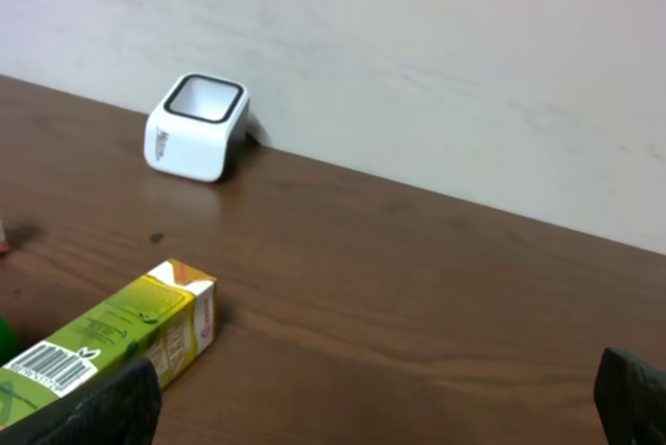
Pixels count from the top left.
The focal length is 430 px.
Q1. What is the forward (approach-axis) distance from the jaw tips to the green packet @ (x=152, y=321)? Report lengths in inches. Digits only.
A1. 4.7

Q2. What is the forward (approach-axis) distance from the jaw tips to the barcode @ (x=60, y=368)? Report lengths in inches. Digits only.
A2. 3.2

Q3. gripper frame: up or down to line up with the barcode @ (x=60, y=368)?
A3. down

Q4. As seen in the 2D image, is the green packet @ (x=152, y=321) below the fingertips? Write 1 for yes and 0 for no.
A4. 0

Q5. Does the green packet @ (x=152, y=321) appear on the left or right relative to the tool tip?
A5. left

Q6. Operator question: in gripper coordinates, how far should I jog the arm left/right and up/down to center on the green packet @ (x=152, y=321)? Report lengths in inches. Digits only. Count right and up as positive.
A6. -4.7, -2.7

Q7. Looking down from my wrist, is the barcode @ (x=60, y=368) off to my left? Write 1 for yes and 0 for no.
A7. 1

